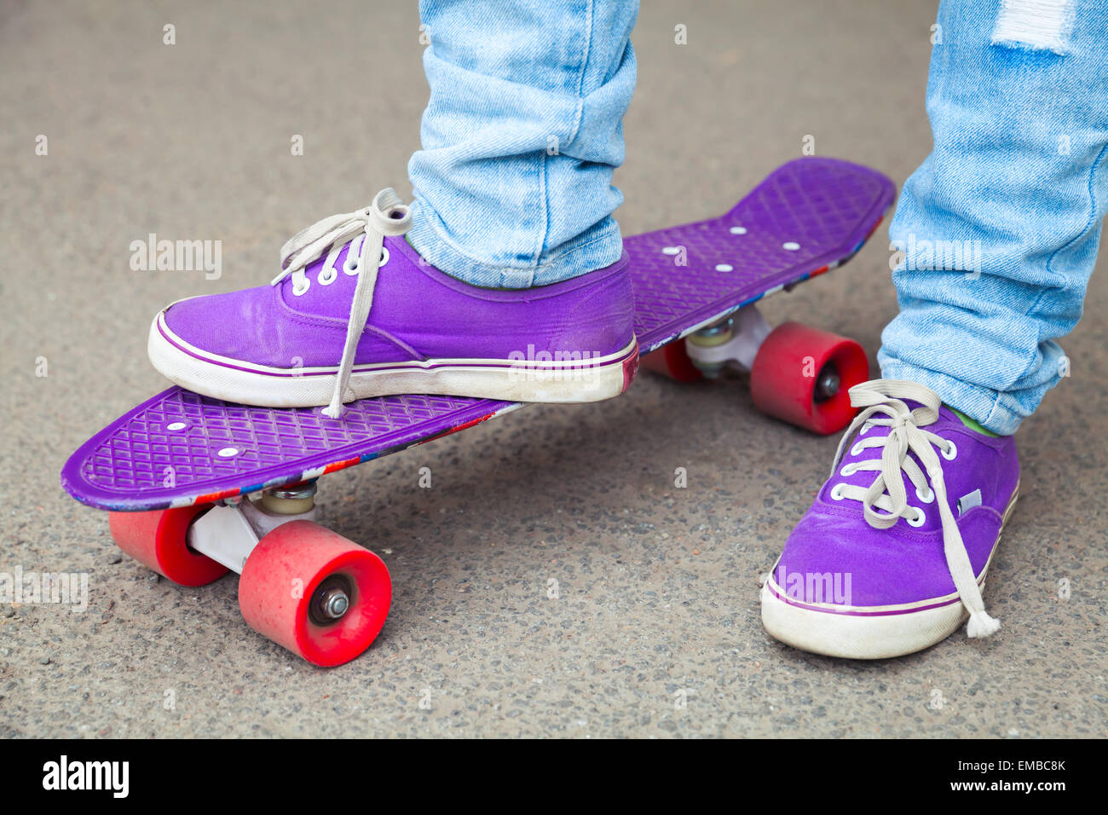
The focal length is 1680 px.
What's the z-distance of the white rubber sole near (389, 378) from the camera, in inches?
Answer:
About 31.7 inches from the camera.
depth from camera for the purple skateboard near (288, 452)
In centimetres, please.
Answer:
Depth: 76.4 centimetres.
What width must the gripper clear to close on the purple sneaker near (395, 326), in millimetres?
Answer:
Around 95 millimetres across.
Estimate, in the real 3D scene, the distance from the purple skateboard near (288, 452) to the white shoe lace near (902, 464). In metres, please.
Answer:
Straight line: 0.284 metres.
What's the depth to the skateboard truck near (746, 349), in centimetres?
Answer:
Around 98.9 centimetres.
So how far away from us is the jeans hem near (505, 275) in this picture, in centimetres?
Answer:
It's roughly 78.5 centimetres from the lens.
